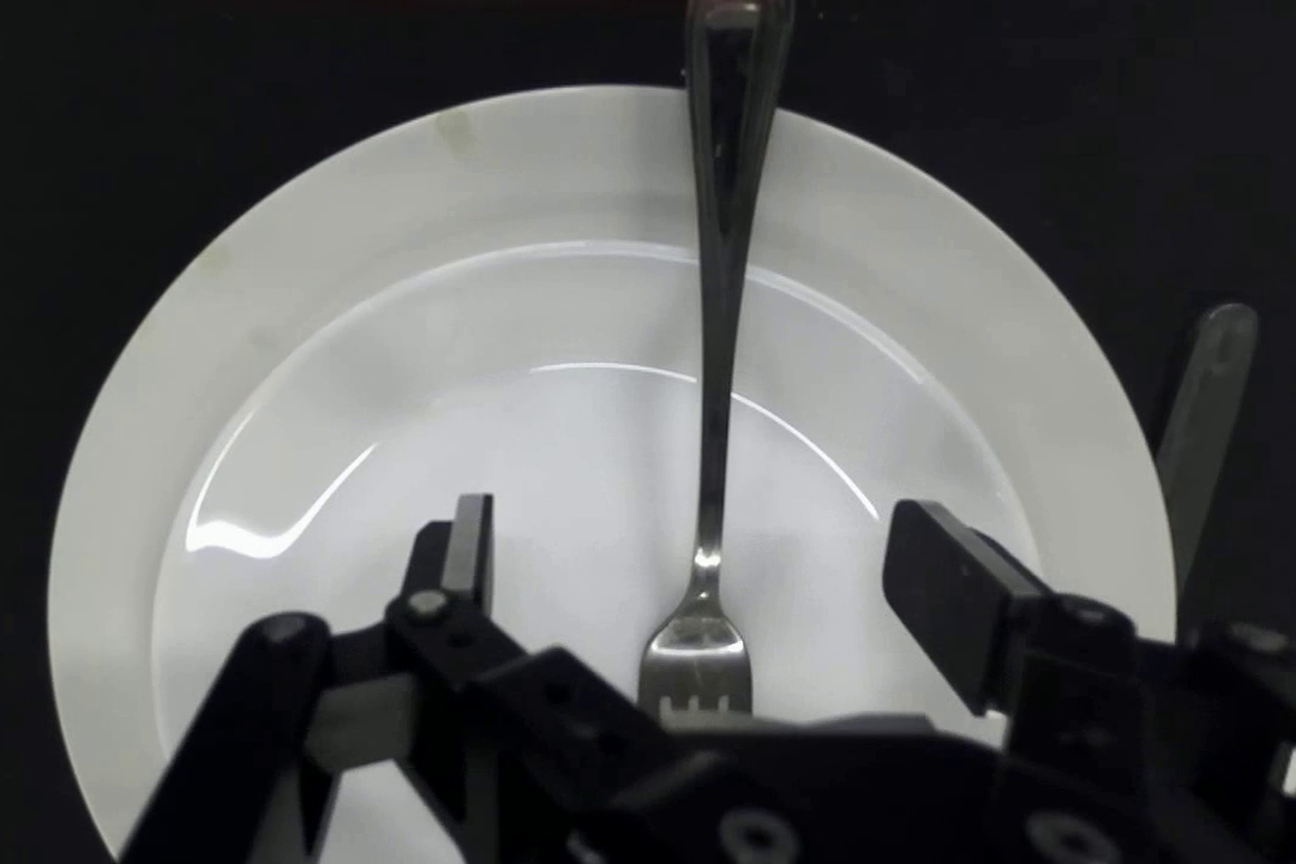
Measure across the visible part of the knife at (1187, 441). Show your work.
Physical size ≈ 1.6 cm
Edge pixels: (1161, 434), (1226, 453)
Size in the image = √((1226 − 1161)² + (453 − 434)²) = 68 px
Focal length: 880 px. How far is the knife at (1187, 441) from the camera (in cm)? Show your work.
Depth = focal length × physical size / size in the image = 880 × 1.6 / 68 = 20.7 cm
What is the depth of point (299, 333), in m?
0.186
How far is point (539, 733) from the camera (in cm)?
8.9
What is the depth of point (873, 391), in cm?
17.9
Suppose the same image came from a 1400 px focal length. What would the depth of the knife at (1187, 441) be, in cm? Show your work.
Depth = focal length × physical size / size in the image = 1400 × 1.6 / 68 = 32.9 cm
